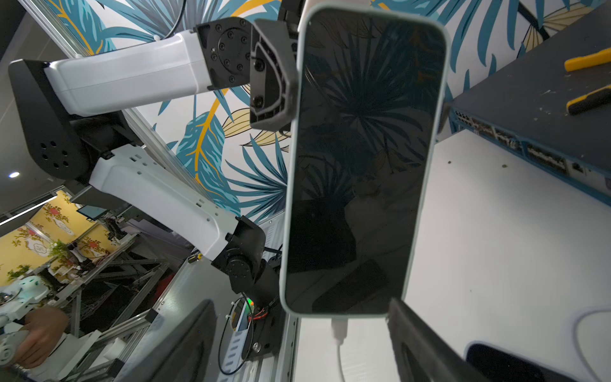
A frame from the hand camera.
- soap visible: No
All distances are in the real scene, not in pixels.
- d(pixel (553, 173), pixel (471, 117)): 180 mm
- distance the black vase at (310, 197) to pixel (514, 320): Not in this picture
